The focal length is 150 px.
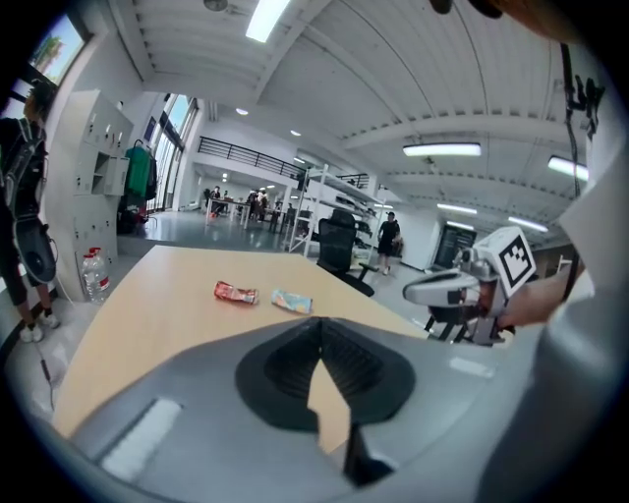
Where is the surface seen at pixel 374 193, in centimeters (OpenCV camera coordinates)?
(154.2, -134.8, 362.9)

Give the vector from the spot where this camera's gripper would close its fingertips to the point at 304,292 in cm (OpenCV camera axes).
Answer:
(-5.9, 15.2, 50.6)

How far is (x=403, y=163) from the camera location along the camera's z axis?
286.7 cm

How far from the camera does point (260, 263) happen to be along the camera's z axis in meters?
0.81

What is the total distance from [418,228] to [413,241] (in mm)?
506

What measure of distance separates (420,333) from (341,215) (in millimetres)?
1262

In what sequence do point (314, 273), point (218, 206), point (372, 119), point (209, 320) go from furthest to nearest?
point (218, 206), point (372, 119), point (314, 273), point (209, 320)

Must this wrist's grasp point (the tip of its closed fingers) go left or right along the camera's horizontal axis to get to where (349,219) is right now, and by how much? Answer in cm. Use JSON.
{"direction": "right", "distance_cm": 35.3}

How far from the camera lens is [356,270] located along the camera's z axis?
354.7 cm

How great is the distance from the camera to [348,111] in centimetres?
179.1

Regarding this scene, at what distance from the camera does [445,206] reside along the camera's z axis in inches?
132.37

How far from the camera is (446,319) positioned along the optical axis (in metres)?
0.16

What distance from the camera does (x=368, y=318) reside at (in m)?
0.52

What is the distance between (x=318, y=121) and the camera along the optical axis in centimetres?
221.0

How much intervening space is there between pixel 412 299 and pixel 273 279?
0.59 metres

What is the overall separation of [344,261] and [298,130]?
237.7 centimetres

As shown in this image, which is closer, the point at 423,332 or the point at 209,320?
the point at 209,320

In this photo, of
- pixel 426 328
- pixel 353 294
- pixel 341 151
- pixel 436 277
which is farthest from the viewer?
pixel 341 151

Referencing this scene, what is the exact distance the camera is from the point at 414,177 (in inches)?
124.00

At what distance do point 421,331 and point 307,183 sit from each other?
108.00 inches

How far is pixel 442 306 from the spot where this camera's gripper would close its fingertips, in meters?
0.17

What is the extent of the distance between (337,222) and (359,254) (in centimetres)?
214.0

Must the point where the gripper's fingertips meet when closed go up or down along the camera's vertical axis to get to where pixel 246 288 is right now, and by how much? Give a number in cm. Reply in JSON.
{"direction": "down", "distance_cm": 11.7}

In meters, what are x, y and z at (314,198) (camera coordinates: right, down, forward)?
(-0.017, -0.771, 2.447)

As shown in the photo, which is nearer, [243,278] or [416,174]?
[243,278]

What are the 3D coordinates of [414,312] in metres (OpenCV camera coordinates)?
(1.578, 1.104, 2.009)

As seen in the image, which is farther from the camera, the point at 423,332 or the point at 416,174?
the point at 416,174
